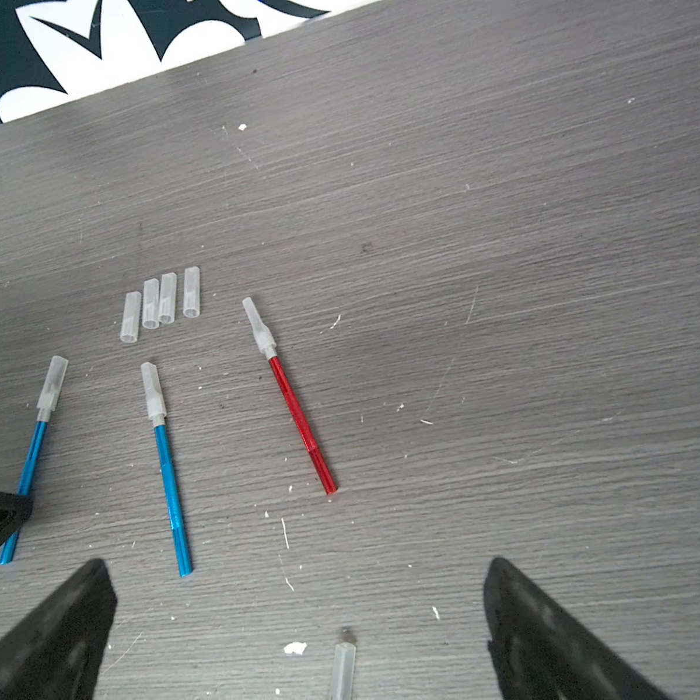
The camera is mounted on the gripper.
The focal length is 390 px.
[request] How far the fingers are from the translucent whitish plastic cap located at (150, 322), in meters?
[reply] 0.262
